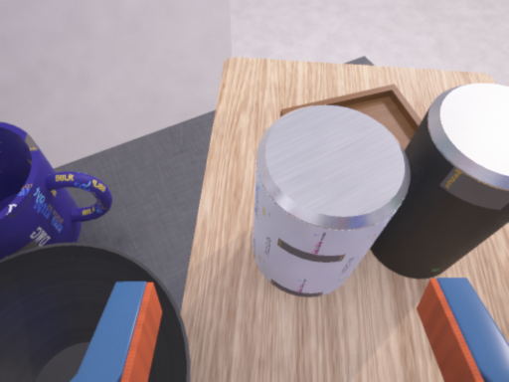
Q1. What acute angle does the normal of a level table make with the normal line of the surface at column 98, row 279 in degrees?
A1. 54 deg

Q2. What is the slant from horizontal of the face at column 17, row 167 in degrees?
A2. 88 deg

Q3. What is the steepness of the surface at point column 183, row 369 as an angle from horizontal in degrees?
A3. 66 deg

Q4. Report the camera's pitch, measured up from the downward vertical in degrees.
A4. 32 deg

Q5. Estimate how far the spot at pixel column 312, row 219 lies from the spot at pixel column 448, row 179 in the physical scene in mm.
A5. 68 mm

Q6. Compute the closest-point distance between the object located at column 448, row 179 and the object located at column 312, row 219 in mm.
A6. 8 mm

